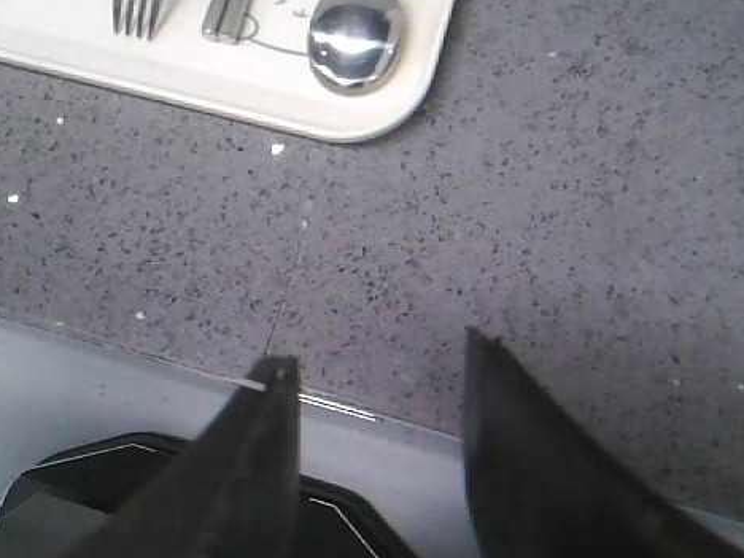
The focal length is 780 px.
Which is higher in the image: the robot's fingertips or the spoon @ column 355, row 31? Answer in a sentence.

The spoon @ column 355, row 31 is higher in the image.

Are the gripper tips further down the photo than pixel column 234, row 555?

No.

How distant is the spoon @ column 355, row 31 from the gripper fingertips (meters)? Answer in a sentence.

From the end effector fingertips to the spoon @ column 355, row 31 it is 0.21 m.

